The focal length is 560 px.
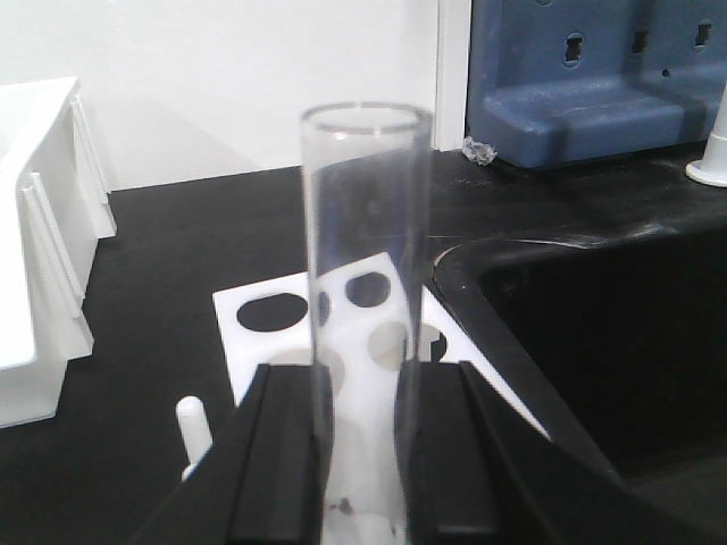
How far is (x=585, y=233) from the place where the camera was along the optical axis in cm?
40.4

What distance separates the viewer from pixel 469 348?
0.168 metres

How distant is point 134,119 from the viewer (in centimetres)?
47.8

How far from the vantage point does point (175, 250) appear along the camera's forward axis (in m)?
0.409

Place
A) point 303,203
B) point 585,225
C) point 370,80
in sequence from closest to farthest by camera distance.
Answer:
1. point 585,225
2. point 303,203
3. point 370,80

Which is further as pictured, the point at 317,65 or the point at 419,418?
the point at 317,65

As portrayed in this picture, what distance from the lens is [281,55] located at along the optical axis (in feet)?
1.580

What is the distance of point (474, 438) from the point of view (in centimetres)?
9.2

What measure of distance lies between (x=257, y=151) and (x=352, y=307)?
448mm

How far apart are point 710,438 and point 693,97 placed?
328 mm

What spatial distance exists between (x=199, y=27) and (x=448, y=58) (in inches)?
8.48

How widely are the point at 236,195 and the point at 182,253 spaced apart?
9.6 cm

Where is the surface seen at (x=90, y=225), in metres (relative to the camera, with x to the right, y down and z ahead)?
(-0.194, -0.022, 0.400)

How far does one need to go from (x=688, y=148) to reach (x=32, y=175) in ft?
1.676

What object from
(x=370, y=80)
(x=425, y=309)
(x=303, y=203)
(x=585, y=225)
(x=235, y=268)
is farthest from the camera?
(x=370, y=80)

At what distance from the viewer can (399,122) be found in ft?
0.284

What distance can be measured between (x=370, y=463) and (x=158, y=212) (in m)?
0.403

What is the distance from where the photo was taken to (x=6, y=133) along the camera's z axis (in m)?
0.389

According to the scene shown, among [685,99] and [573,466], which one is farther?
[685,99]

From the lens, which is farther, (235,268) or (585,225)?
(585,225)

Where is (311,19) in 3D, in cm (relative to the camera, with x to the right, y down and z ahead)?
(-4.4, -19.9, 47.4)

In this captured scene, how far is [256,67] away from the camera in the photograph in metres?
0.482

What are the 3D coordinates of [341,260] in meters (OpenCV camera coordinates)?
(-0.004, 0.001, 0.090)
